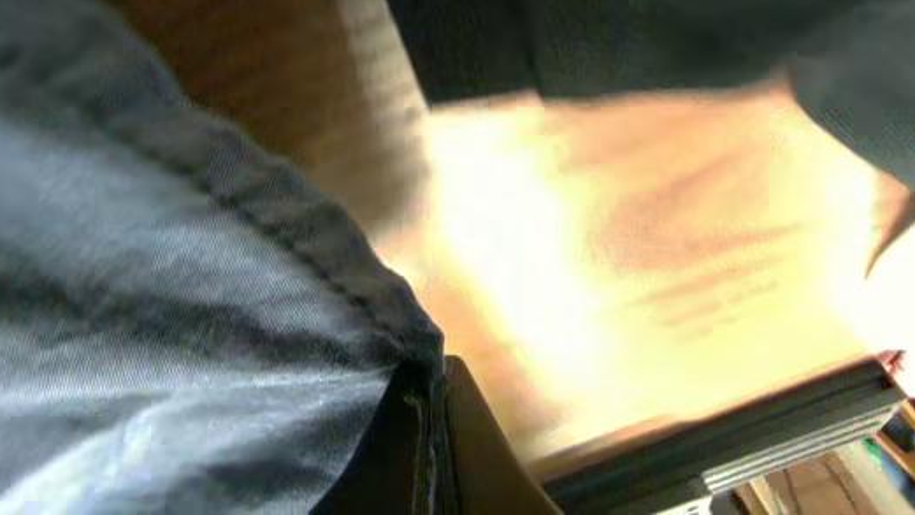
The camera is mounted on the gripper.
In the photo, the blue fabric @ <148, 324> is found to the left of the gripper.
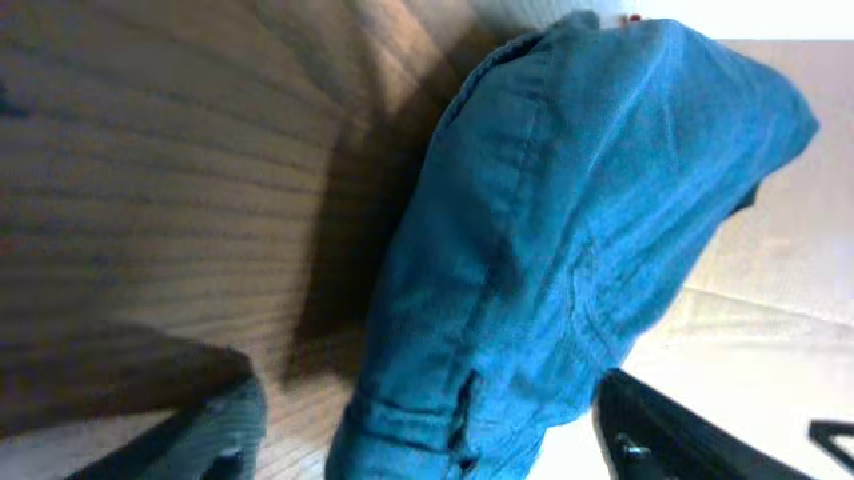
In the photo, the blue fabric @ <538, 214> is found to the right of the gripper.
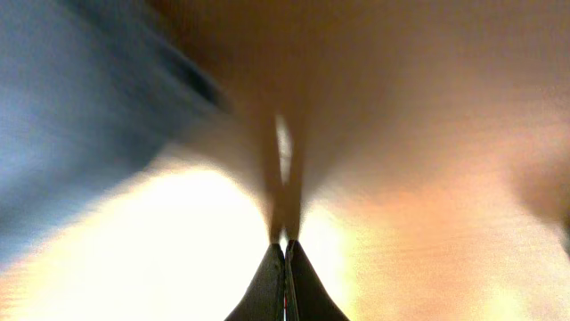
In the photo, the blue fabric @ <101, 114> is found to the left of the gripper.
